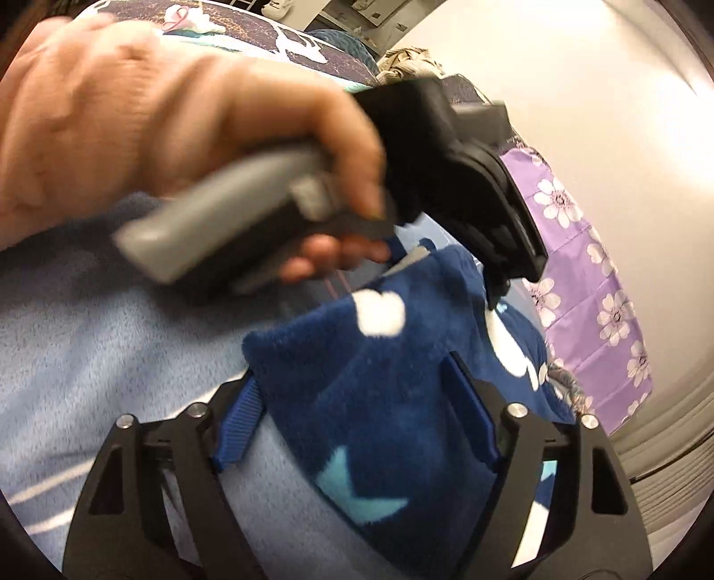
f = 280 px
Find the depth of the surface at <336, 506>. Answer in millimetres.
Answer:
87 mm
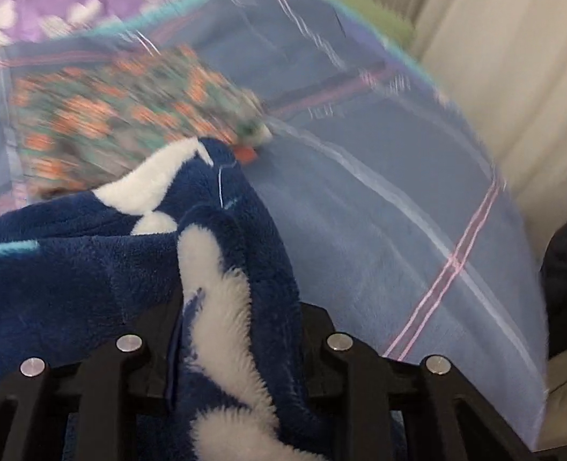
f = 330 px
Find the depth of the surface at <223, 9>. Answer in millimetres.
Answer:
580 mm
